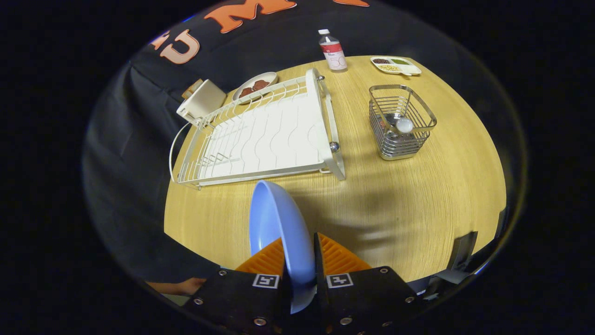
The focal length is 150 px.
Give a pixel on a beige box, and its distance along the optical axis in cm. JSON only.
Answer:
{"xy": [202, 100], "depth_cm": 41.8}

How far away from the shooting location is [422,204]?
18.2cm

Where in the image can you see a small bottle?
(333,50)

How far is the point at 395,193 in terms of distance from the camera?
8.22 inches

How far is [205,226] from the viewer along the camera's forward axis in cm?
32.4

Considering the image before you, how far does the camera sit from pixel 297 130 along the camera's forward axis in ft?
1.05

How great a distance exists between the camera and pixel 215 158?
39.0cm

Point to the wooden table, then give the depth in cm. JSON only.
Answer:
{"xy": [408, 204], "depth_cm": 19.2}

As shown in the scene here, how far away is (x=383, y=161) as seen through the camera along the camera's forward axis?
237mm

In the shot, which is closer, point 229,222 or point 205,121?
point 229,222

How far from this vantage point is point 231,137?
0.39 metres

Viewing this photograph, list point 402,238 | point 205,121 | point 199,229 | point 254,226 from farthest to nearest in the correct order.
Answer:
1. point 205,121
2. point 199,229
3. point 254,226
4. point 402,238

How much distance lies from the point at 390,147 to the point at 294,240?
0.632 ft

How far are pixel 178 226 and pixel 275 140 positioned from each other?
0.49 metres

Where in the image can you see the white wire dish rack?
[265, 134]

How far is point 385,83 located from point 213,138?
55.4 cm

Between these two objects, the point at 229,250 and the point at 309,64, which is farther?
the point at 309,64

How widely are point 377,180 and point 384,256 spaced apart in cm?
14.3

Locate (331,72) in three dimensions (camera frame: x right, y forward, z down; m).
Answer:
(0.095, 0.382, -0.373)

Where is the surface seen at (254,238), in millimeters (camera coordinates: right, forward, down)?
(-81, 227, 126)

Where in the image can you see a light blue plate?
[278,227]

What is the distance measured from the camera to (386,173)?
226mm

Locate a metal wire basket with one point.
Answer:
(400,122)
